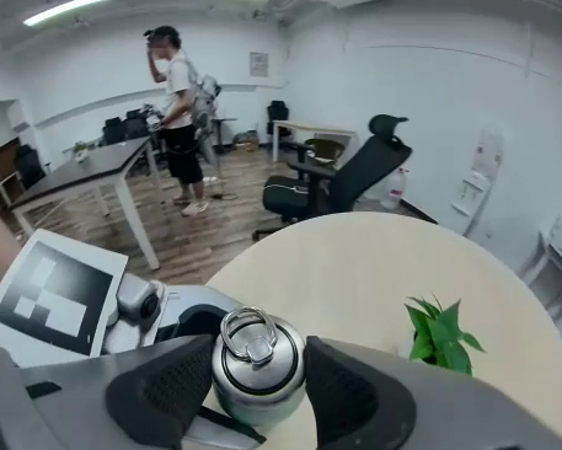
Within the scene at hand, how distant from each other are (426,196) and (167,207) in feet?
10.108

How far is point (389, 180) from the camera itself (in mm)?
2176

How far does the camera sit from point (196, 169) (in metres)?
1.594

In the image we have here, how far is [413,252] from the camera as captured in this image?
1.267 feet

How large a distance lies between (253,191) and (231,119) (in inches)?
82.22

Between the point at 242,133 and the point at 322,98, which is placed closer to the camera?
the point at 322,98

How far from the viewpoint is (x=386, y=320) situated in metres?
0.241

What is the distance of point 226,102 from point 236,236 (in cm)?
349.9

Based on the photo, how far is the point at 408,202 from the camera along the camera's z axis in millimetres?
2294

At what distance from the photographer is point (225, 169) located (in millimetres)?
2932

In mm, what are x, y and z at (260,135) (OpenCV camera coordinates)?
(-471, -2167, 4320)

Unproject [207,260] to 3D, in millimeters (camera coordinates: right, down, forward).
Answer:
(-545, 255, 1288)

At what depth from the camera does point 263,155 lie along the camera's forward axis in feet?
12.330

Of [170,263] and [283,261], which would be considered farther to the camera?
[170,263]

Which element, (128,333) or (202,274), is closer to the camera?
(128,333)

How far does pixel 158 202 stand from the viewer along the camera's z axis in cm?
191.9

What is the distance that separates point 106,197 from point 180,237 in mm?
1781
